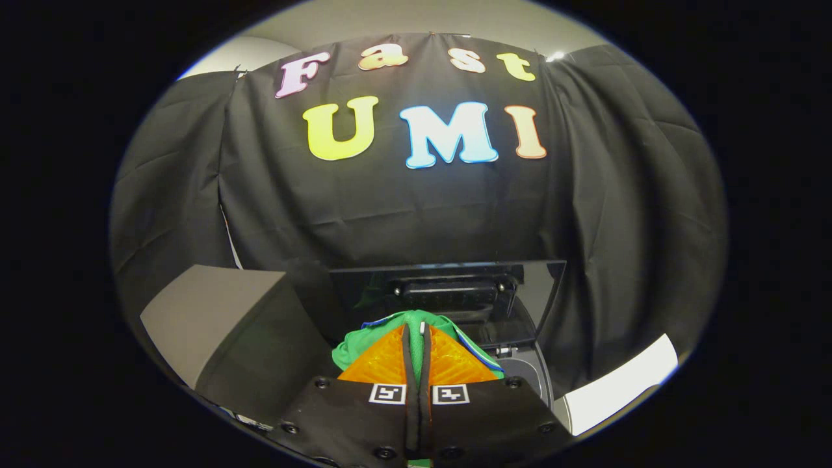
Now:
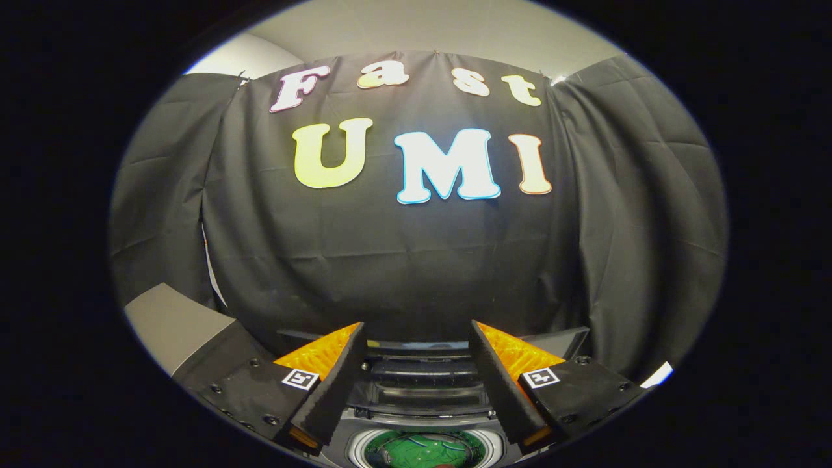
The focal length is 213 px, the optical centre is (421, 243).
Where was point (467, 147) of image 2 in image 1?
[467, 118]
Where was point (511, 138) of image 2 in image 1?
[507, 109]
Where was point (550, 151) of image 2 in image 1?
[545, 120]
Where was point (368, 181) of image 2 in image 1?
[379, 151]
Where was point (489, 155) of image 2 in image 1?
[487, 124]
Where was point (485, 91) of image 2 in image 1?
[481, 68]
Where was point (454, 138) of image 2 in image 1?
[454, 111]
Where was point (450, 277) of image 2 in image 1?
[457, 232]
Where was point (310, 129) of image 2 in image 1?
[319, 109]
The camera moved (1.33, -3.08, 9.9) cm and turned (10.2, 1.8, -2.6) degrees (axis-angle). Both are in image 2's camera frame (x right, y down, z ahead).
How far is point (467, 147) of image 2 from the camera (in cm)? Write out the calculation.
Match in image 1: (467, 118)
Lens distortion: too large to triangulate
Depth ≈ 66.5 cm
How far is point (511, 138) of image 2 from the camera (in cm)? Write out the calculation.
Match in image 1: (507, 109)
Lens distortion: too large to triangulate
Depth ≈ 66.9 cm
